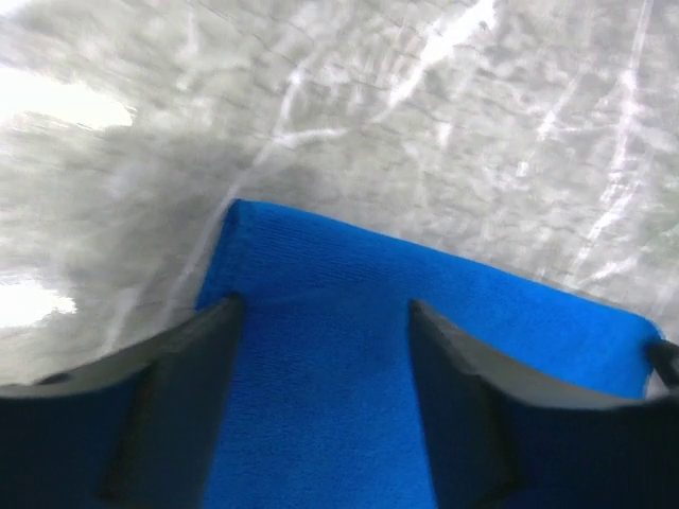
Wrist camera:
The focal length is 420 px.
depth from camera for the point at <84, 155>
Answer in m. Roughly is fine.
about 0.13 m
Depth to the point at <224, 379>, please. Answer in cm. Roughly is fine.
about 13 cm
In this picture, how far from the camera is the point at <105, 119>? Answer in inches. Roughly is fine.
about 5 in
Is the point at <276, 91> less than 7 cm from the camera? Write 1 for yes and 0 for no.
0
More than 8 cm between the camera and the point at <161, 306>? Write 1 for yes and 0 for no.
1
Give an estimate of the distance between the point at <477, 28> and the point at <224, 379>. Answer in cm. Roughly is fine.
about 18 cm
